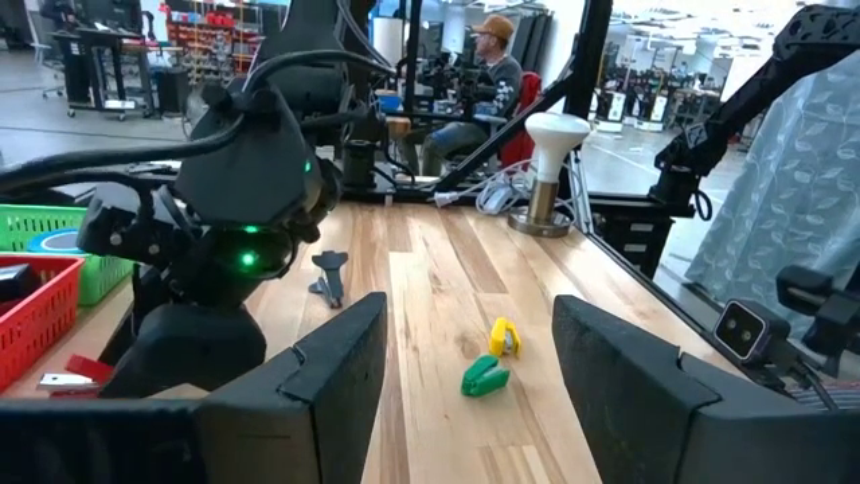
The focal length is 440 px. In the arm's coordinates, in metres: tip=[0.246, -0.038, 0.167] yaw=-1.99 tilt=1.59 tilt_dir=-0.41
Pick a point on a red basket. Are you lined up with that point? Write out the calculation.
Red basket: pixel (36, 321)
Spot straight below the gripper: below the picture
Offset right in the picture ≈ -0.291 m
Offset up in the picture ≈ 0.181 m
Picture right, in the arm's axes = (cos(yaw), sin(yaw)) = (cos(-1.99), sin(-1.99)) = (-0.407, -0.913)
Picture up, in the arm's axes = (-sin(yaw), cos(yaw)) = (0.913, -0.407)
Move = offset right · picture right + offset up · picture up = -0.291 · (-0.407, -0.913) + 0.181 · (0.913, -0.407) = (0.284, 0.192) m
Goal = tip + move = (0.246, -0.038) + (0.284, 0.192) = (0.530, 0.154) m
Length of the move = √(0.284² + 0.192²) = 0.343 m
Lined up (within 0.02 m)? 0.343 ≥ 0.02, so no
